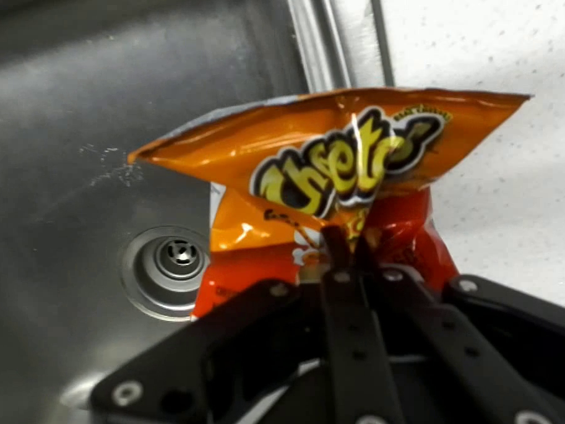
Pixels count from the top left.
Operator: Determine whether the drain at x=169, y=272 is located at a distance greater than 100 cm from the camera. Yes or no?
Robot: no
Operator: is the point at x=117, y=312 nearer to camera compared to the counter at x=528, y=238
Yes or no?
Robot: no
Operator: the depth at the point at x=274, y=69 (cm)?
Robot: about 38.4 cm
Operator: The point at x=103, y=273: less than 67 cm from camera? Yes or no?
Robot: yes
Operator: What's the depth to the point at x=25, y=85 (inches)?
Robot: about 15.3 in
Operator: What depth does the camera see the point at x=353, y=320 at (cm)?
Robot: about 9.9 cm
